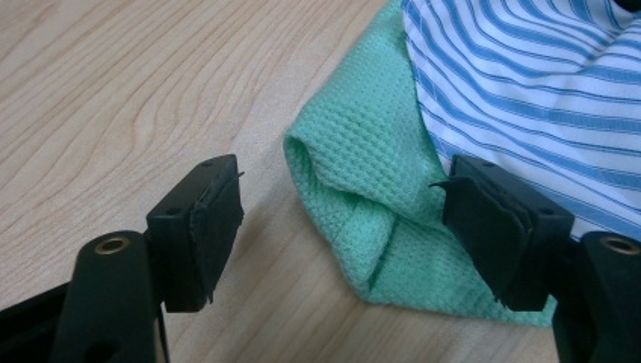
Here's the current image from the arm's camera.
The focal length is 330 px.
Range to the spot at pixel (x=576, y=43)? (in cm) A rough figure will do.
12 cm or so.
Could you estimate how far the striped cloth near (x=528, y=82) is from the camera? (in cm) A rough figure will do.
The depth is 11 cm.
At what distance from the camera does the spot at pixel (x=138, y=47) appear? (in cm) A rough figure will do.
Its depth is about 14 cm.
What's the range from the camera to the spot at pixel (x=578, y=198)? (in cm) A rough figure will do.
About 9 cm.
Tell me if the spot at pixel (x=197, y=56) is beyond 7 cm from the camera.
Yes.
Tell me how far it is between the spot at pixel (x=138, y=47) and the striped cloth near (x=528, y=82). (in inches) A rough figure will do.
Roughly 6 in.
